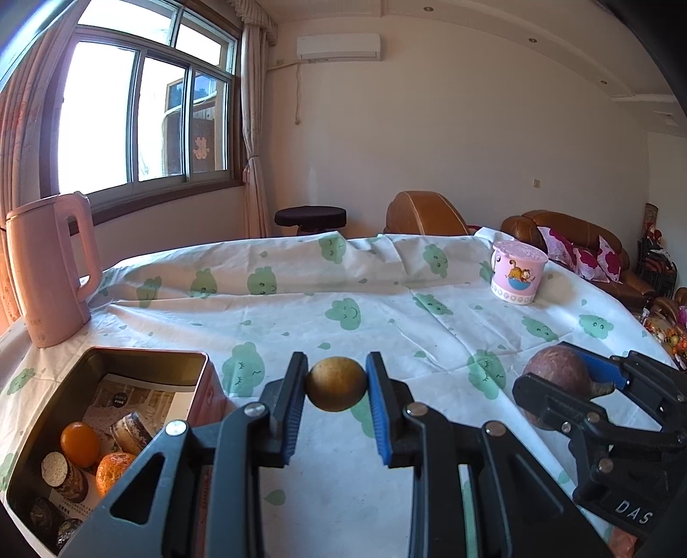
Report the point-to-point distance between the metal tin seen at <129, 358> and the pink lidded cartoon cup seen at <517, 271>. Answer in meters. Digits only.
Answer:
0.50
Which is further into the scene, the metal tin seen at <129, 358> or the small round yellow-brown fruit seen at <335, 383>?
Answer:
metal tin
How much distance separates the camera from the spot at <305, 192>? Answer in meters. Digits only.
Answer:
2.38
